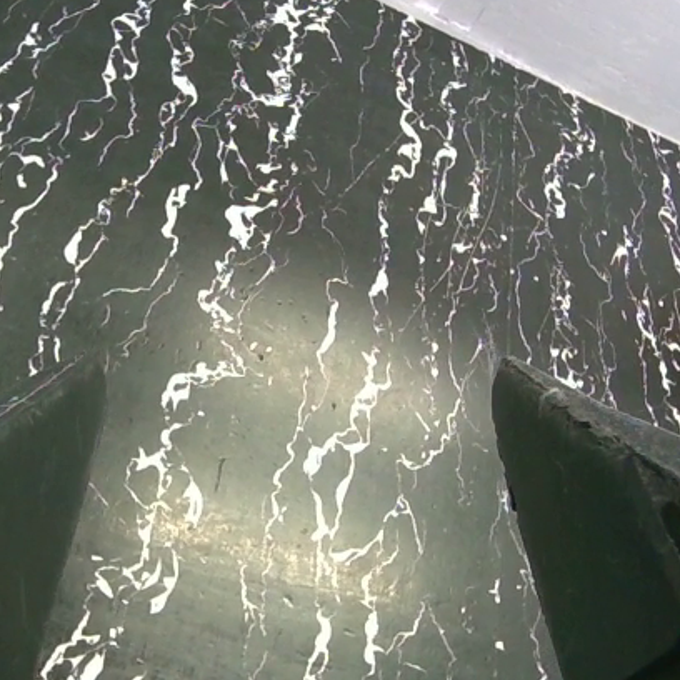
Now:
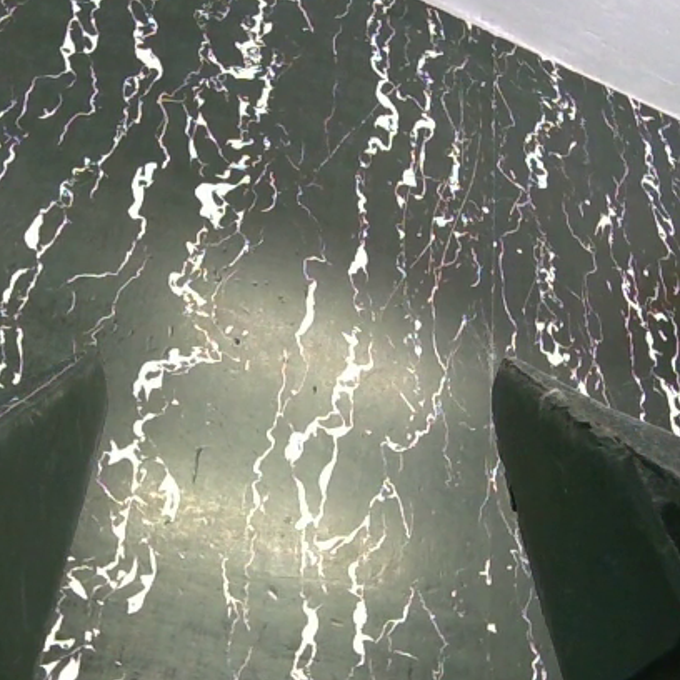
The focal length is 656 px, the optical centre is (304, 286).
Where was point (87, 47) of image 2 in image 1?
[127, 74]
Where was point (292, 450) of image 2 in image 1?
[310, 464]
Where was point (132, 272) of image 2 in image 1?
[164, 288]
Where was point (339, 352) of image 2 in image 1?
[358, 371]
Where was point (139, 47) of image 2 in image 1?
[176, 74]
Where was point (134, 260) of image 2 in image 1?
[165, 277]
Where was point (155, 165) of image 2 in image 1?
[188, 187]
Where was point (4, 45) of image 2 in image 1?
[50, 71]
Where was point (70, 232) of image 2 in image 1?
[107, 248]
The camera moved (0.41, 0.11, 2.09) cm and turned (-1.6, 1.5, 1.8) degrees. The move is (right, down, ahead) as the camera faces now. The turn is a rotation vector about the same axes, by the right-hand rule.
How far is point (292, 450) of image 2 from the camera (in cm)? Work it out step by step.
Match in image 1: (310, 464)
Lens distortion: small
With the camera's turn undone = (310, 464) rotated by (1.6, -1.5, -1.8) degrees = (298, 444)
Parallax in x = 298 − 292 = 6 px, too small to triangulate
Depth by eye ≈ 43.4 cm
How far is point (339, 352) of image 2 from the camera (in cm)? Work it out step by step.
Match in image 1: (358, 371)
Lens distortion: small
With the camera's turn undone = (358, 371) rotated by (1.6, -1.5, -1.8) degrees = (343, 351)
Parallax in x = 343 − 339 = 4 px, too small to triangulate
Depth by eye ≈ 47.9 cm
